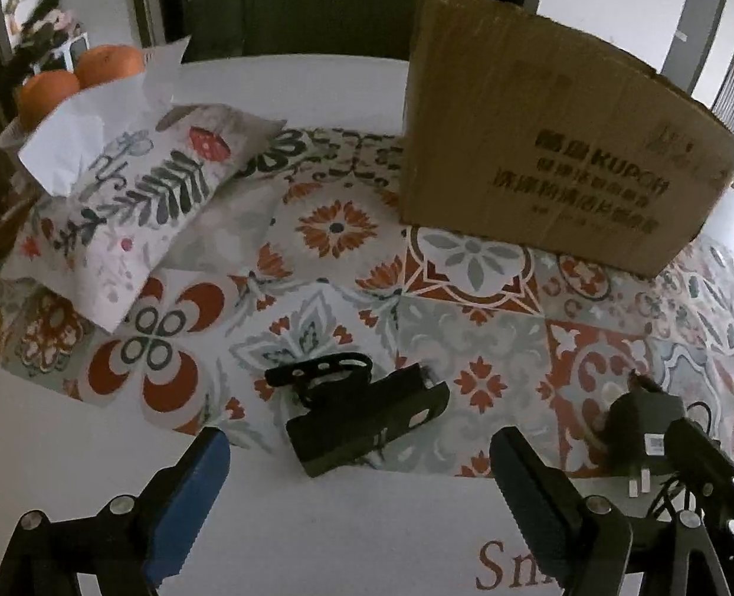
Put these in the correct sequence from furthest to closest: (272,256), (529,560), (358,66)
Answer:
(358,66) → (272,256) → (529,560)

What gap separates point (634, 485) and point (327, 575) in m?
0.172

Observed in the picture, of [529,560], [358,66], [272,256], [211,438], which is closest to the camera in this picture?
[211,438]

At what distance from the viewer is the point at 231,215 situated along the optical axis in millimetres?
243

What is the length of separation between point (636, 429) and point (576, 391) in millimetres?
45

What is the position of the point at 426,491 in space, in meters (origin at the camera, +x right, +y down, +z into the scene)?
(0.027, 0.086, 0.145)

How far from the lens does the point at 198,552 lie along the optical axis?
11.9 centimetres

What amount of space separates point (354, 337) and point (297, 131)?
22.9 cm

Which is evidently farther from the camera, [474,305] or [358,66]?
[358,66]

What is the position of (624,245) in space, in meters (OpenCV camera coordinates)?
(0.190, -0.044, 0.219)

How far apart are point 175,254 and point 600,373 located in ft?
0.930

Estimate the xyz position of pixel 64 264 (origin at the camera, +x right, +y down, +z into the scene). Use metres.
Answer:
(-0.176, -0.025, 0.157)

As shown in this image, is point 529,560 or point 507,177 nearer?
point 529,560

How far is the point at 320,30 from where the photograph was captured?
1.676ft

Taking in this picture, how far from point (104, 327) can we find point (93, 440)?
0.204 ft

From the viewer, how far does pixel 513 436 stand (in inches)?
3.72

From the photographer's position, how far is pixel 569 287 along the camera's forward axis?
226 millimetres

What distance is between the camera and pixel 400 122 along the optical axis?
1.127ft

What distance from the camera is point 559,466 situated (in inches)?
6.00

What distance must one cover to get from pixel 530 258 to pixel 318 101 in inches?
11.35

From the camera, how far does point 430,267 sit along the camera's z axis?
0.734 ft

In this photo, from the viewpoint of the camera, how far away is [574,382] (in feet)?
0.597

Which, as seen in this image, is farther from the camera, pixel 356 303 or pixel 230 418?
pixel 356 303
